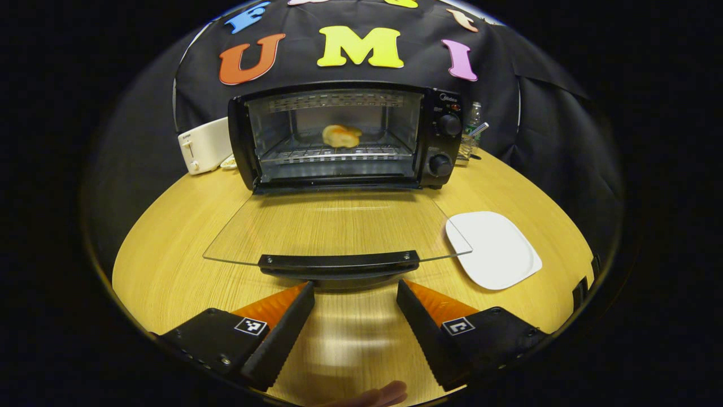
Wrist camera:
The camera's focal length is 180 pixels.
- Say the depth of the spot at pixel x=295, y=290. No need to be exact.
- ~125mm
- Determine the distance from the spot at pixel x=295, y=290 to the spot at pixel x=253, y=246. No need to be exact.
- ~114mm
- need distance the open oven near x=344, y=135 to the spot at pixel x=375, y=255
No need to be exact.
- ~224mm
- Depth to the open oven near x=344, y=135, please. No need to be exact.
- ~275mm
